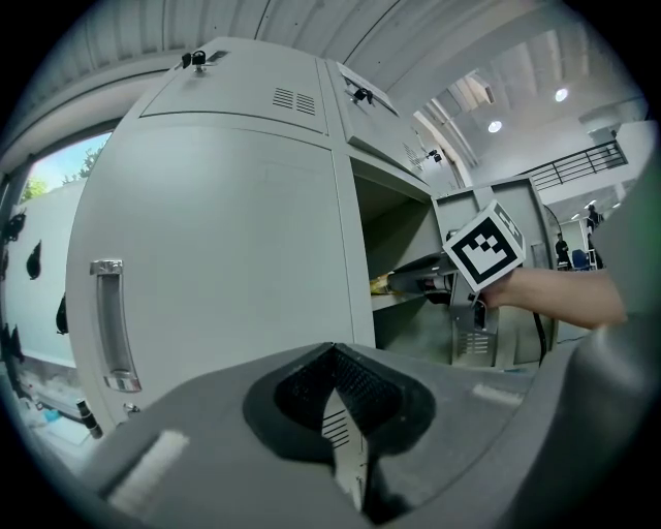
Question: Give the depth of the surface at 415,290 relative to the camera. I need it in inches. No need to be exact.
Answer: 8 inches

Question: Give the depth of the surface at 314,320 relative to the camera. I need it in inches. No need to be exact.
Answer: 5 inches

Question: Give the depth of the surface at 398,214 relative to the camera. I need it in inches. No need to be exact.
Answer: 17 inches

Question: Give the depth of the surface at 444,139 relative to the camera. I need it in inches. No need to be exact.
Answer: 130 inches

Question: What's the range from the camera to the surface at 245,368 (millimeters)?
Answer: 65 millimeters

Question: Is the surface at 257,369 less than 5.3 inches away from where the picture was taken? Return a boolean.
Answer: True

